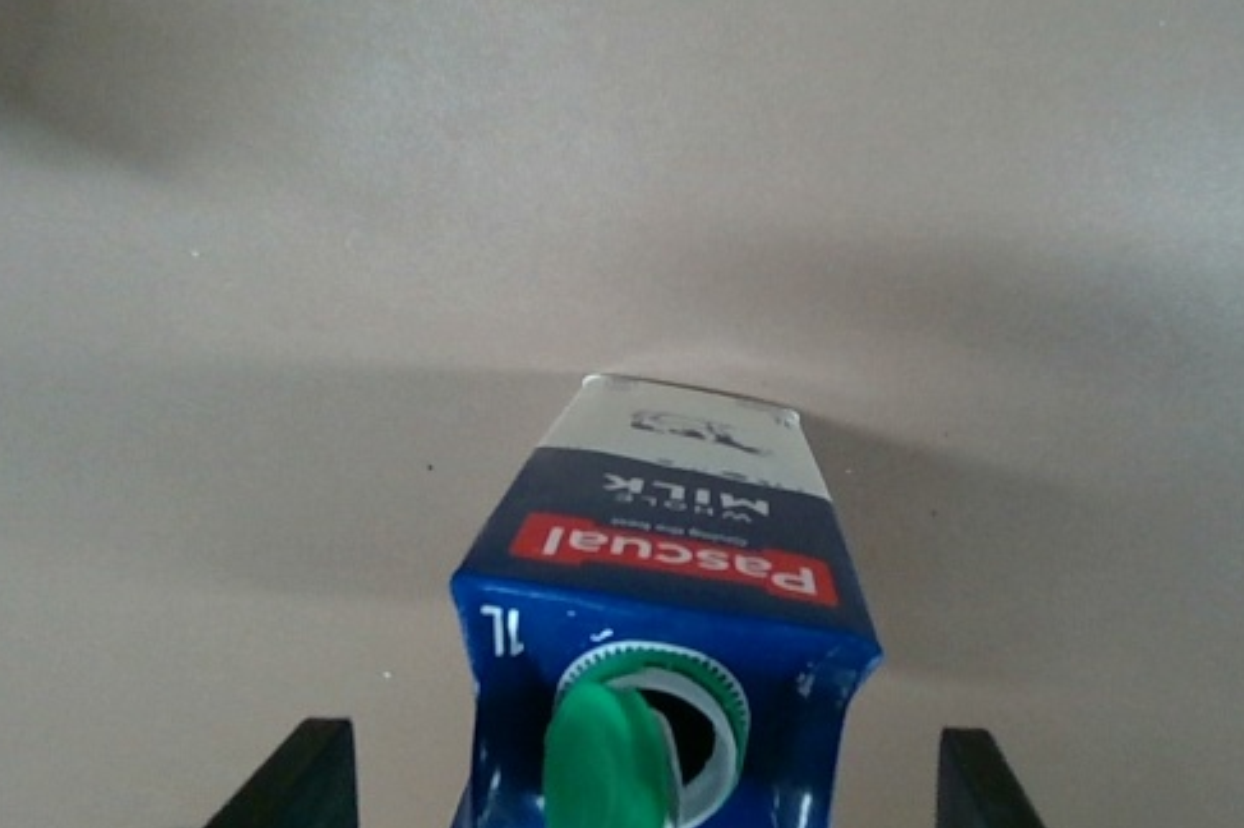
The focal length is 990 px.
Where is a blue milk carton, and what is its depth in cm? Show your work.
Location: (670, 640)
Endpoints: (476, 682), (838, 735)
Apparent size = sqrt((838 - 476)**2 + (735 - 682)**2) = 366 px
Real size ~ 5.7 cm
Depth = focal length * real size / apparent size = 990 * 5.7 / 366 = 15.4 cm
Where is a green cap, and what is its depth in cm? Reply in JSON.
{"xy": [609, 765], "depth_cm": 13.3}
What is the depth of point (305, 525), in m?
0.345
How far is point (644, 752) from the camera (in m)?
0.131
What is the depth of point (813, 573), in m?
0.180
